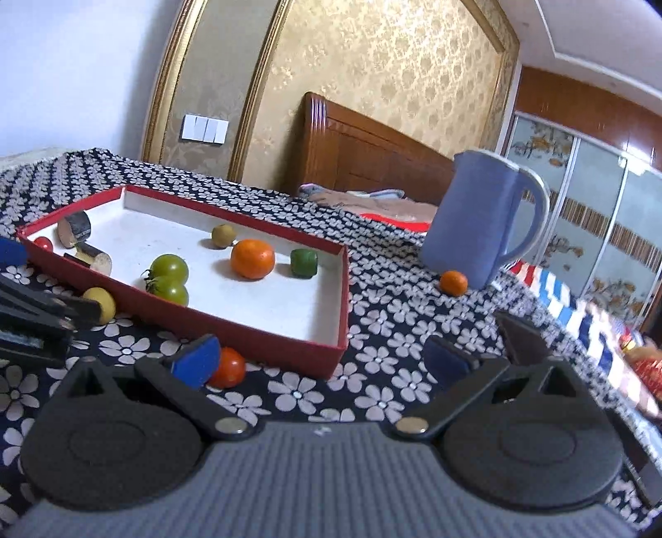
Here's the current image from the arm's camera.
From the camera's point of view, which is nearer: the surface at [293, 33] or the surface at [453, 301]? -> The surface at [453, 301].
What's the camera depth reading for the surface at [345, 33]? -> 118.1cm.
What's the distance from my viewpoint to the surface at [486, 267]? -> 48.4cm.
What is the depth value of the surface at [392, 21]? -> 128.3cm.
Can you measure the surface at [486, 267] to the surface at [70, 188]? -> 74.5cm.
